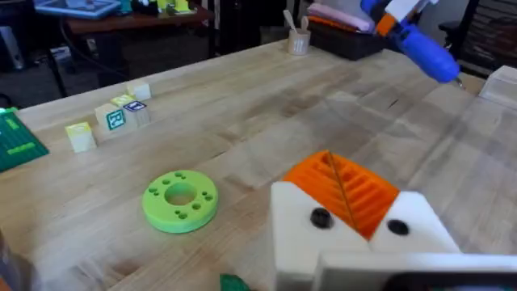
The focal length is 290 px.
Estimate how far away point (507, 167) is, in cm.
48.9
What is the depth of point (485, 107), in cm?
66.0
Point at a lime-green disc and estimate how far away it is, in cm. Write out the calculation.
Position in the image: (180, 198)
Endpoints: (142, 202), (217, 202)
Size in pixels = 217 - 142 = 75 px
Real size ≈ 8.9 cm
Depth = focal length · real size / size in pixels = 290 · 8.9 / 75 = 34.4 cm
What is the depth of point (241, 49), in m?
2.503
